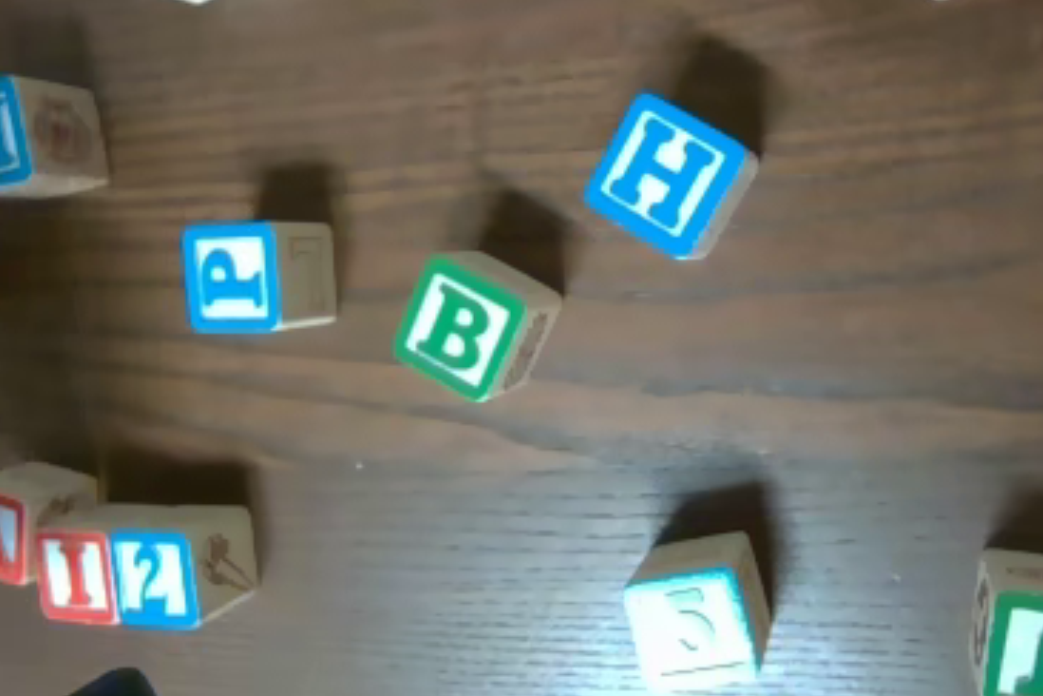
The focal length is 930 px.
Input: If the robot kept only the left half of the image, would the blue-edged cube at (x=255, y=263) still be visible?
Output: Yes.
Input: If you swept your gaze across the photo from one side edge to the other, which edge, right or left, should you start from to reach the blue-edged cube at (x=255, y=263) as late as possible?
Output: Right.
